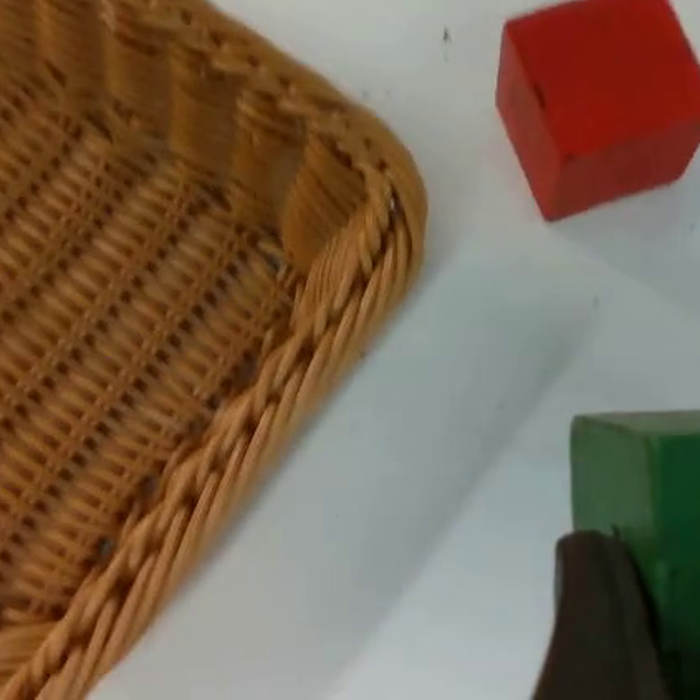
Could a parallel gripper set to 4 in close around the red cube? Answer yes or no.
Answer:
yes
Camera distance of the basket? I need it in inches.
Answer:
12.5 in
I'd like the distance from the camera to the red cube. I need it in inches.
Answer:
11.4 in
